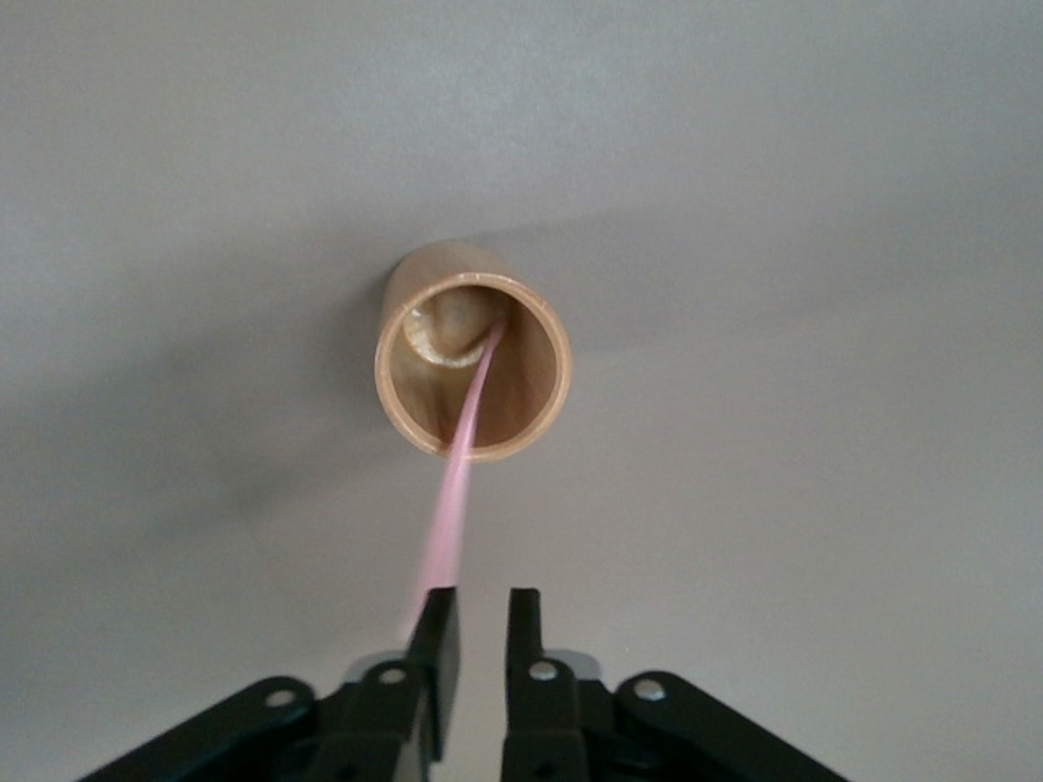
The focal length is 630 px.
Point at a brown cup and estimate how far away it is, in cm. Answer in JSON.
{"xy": [523, 391], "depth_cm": 31.4}
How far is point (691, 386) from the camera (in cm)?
41.4
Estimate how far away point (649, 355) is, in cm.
40.2
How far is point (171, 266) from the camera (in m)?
0.34
